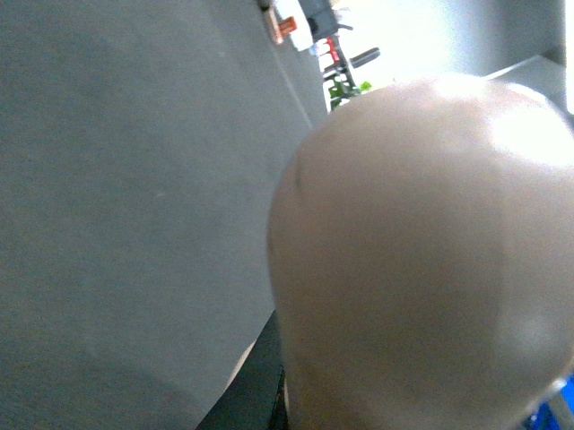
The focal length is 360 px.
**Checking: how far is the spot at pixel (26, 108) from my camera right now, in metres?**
0.256 m.

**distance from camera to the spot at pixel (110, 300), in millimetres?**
254 mm.

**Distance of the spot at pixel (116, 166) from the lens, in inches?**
12.3 in.

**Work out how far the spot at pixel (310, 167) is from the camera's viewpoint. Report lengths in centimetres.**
5.5 cm.

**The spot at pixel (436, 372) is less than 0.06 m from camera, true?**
Yep.

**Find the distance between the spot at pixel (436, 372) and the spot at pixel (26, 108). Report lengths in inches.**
12.4 in.

